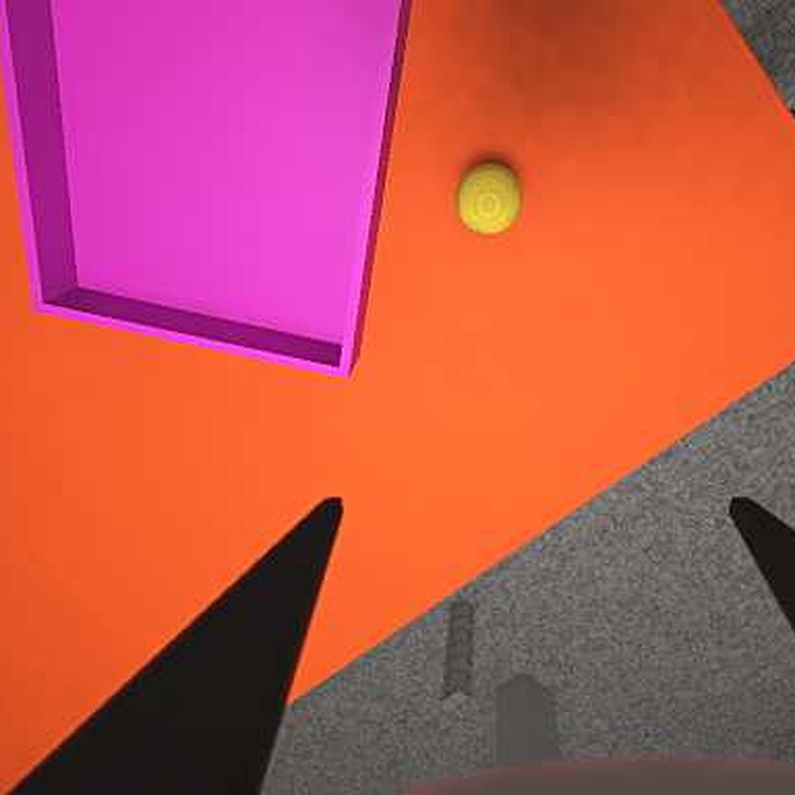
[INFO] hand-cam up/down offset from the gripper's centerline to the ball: 0.6 cm up
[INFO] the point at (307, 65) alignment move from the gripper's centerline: 11.4 cm to the left, 7.6 cm up
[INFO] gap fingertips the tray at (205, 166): 38.0 cm
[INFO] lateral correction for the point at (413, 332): left
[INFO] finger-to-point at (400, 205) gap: 33.4 cm
